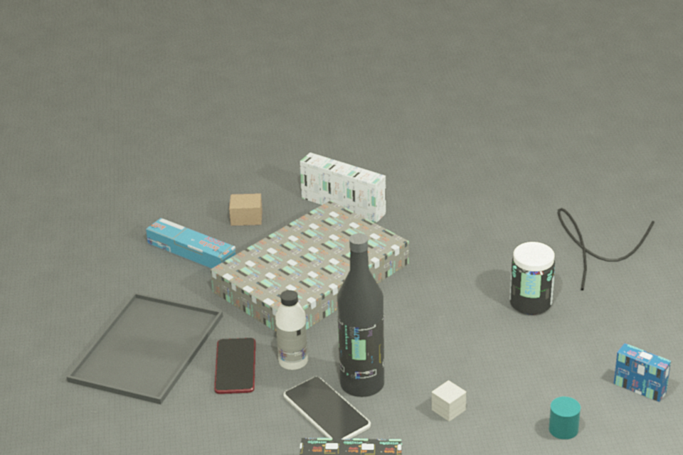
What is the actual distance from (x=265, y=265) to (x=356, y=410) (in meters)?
0.39

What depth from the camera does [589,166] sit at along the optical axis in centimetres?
287.8

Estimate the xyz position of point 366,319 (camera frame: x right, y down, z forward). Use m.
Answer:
(0.041, 0.149, 2.209)

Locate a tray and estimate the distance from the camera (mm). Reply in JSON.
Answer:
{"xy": [146, 348], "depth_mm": 2421}

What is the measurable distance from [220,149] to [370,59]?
523mm

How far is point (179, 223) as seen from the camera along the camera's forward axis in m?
2.75

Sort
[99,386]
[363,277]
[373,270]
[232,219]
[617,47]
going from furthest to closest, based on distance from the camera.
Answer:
[617,47] → [232,219] → [373,270] → [99,386] → [363,277]

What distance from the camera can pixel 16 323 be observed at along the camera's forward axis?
2.49 m

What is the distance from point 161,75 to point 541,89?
901 mm

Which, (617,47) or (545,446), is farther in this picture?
(617,47)

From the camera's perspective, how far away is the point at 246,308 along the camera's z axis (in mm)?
2492

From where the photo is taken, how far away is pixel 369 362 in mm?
2261

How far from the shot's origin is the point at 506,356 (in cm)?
237.9

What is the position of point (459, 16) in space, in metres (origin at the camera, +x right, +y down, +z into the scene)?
(0.300, -0.538, 3.480)

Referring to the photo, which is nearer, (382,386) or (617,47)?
(382,386)

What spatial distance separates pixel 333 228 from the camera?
2.62 meters

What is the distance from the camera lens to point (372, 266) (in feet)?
8.29

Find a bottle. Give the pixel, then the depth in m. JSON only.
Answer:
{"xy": [361, 325], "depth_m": 2.214}

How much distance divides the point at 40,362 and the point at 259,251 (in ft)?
1.48
